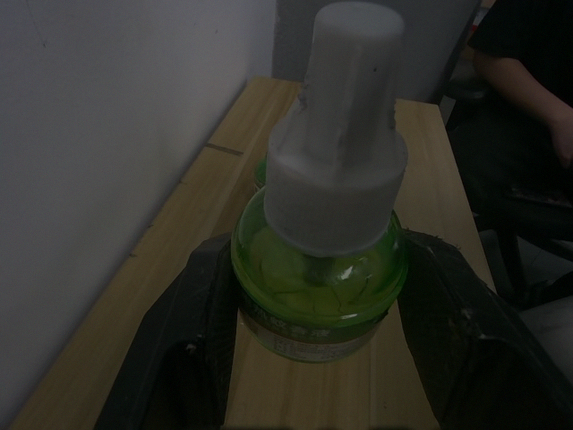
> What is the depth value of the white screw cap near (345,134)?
Roughly 5.5 centimetres.
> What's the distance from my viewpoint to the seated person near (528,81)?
Roughly 80.5 centimetres.
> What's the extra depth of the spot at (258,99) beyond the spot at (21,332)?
Roughly 30.3 centimetres.
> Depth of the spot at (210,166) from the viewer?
Roughly 36.8 centimetres.
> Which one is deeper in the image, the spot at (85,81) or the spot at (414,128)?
The spot at (414,128).
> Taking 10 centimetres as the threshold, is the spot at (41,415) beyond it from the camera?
Yes.
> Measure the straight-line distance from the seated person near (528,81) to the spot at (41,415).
Roughly 101.8 centimetres.
